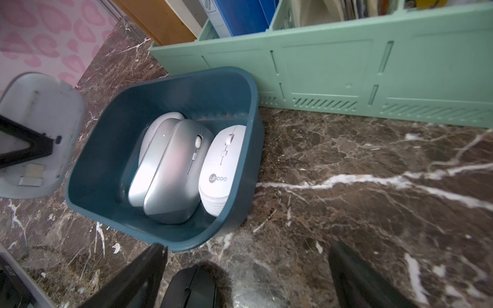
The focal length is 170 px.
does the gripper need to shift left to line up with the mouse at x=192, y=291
yes
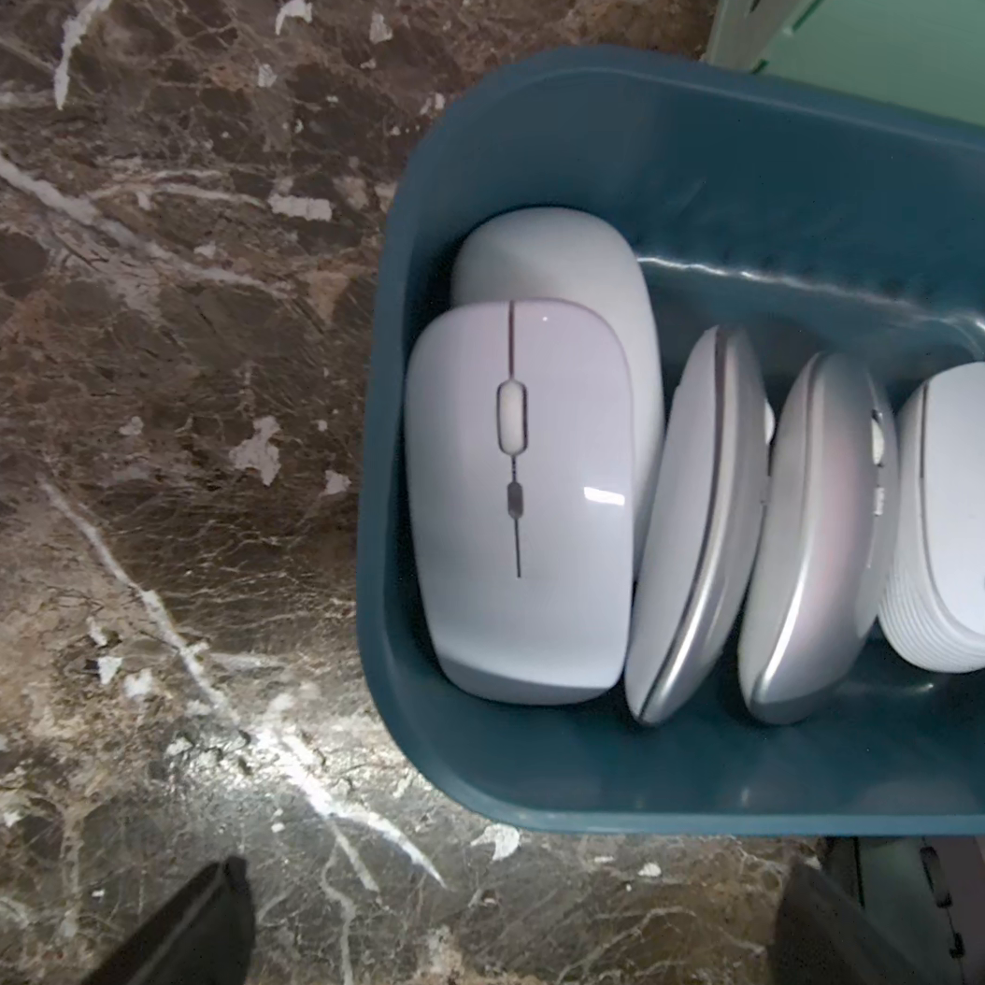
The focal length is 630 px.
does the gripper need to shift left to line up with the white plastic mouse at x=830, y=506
no
